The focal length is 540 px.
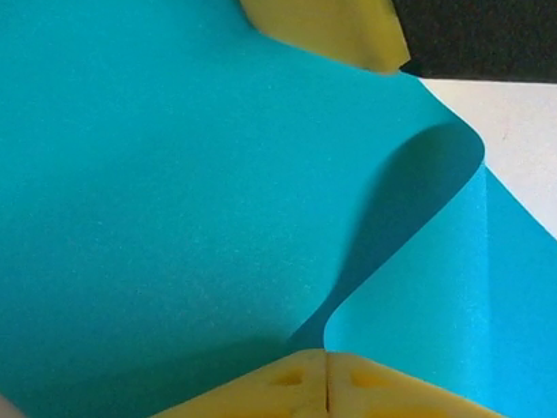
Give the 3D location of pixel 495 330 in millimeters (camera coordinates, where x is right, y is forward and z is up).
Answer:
(50, 122, -28)

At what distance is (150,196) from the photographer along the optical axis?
0.091 meters

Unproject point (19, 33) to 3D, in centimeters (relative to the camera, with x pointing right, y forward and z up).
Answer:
(-4.0, 8.4, 2.7)

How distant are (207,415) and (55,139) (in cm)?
4.7

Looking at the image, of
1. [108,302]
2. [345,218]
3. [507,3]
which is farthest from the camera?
[345,218]

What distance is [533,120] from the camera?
0.140m

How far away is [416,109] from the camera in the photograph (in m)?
0.120

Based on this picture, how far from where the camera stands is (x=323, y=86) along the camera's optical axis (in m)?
0.109

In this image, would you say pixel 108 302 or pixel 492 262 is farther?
pixel 492 262

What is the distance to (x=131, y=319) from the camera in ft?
0.287

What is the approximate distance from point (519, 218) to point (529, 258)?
0.033ft

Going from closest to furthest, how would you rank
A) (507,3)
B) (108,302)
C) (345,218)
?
(507,3)
(108,302)
(345,218)

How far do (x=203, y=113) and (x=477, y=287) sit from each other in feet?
0.234

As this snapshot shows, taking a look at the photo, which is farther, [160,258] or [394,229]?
[394,229]

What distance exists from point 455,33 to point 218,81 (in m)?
0.044

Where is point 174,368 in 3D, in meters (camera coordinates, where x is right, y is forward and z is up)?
(-0.017, 0.090, -0.026)

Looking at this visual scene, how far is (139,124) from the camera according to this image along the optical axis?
0.299ft

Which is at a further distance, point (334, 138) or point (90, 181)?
point (334, 138)

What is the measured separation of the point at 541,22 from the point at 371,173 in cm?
5.1

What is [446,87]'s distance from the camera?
126 millimetres

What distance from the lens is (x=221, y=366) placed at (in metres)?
0.093

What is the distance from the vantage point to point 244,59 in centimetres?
10.1
